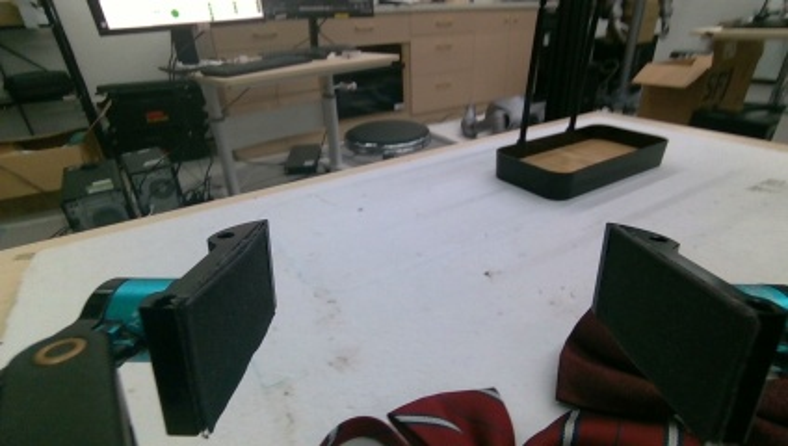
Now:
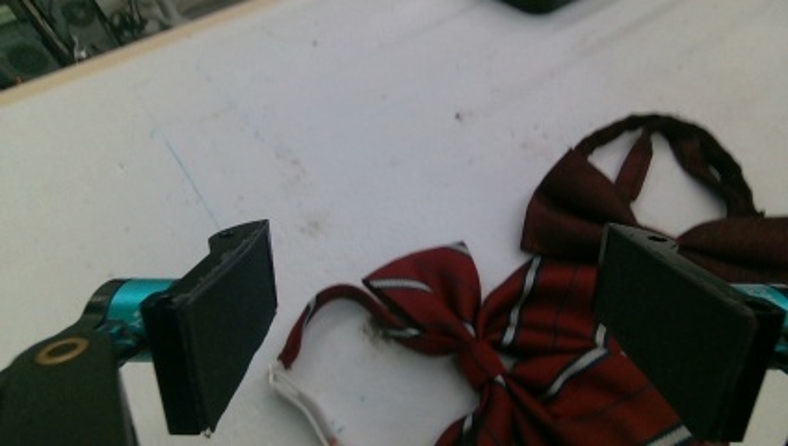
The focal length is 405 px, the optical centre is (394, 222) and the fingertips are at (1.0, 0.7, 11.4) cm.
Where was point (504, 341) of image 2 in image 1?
out of view
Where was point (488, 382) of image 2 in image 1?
out of view
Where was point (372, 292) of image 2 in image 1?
[397, 429]
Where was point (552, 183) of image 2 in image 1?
[584, 330]
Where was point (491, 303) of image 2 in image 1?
out of view
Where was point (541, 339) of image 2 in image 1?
out of view
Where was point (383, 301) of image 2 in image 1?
[408, 439]
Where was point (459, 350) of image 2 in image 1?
out of view
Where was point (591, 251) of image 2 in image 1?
[636, 407]
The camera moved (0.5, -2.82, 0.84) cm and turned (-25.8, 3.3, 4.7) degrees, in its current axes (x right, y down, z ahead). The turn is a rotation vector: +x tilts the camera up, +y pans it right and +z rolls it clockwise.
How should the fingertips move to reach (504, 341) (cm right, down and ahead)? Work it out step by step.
In image 1: out of view, so can't triangulate
Depth by eye ≈ 17.4 cm
Right of the camera = (x - centre x) * depth / focal length = (504 - 394) * 17.4 / 405 = 4.7 cm
Down from the camera = (y - centre y) * depth / focal length = (341 - 222) * 17.4 / 405 = 5.1 cm
From the fingertips = (right, down, depth) - fingertips = (4.7, 5.1, 17.4) - (1.0, 0.7, 11.4) = (3.7, 4.4, 6.0) cm
Is that point where the fingertips would close? no
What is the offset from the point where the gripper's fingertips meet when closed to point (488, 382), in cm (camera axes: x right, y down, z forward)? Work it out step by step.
In image 1: out of view, so can't triangulate
Depth by eye ≈ 16.2 cm
Right of the camera = (x - centre x) * depth / focal length = (488 - 394) * 16.2 / 405 = 3.8 cm
Down from the camera = (y - centre y) * depth / focal length = (382 - 222) * 16.2 / 405 = 6.4 cm
From the fingertips = (right, down, depth) - fingertips = (3.8, 6.4, 16.2) - (1.0, 0.7, 11.4) = (2.8, 5.7, 4.8) cm
Is that point where the fingertips would close? no
